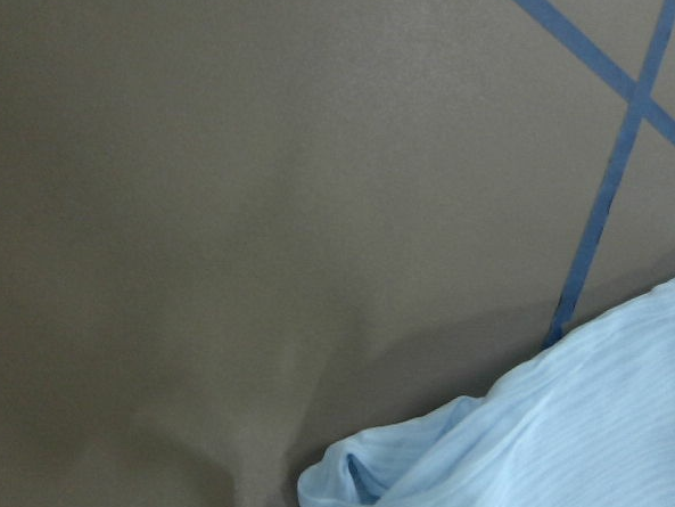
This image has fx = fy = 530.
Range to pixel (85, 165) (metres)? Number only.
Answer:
0.135
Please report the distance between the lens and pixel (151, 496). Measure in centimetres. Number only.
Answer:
14.2
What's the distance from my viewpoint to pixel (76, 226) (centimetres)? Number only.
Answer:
13.4
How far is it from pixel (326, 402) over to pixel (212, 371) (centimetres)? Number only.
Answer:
3.7
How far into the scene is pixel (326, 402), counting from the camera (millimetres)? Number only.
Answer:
163
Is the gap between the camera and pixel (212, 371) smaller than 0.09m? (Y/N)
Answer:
N.
